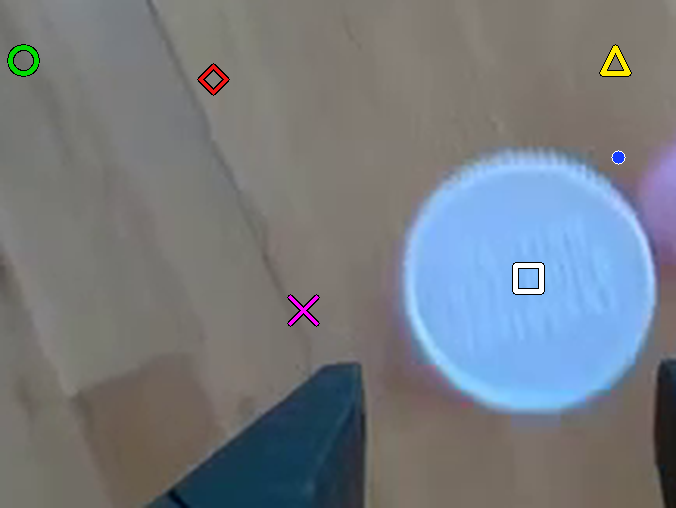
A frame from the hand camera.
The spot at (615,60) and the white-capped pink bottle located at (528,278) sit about 76 mm from each other.
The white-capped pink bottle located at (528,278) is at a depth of 110 mm.
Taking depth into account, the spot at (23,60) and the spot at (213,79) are 178 mm apart.
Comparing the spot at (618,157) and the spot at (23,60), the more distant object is the spot at (23,60).
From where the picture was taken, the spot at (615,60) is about 171 mm away.
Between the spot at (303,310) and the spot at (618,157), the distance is 59 mm.
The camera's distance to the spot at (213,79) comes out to 170 mm.
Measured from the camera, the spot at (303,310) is 164 mm away.
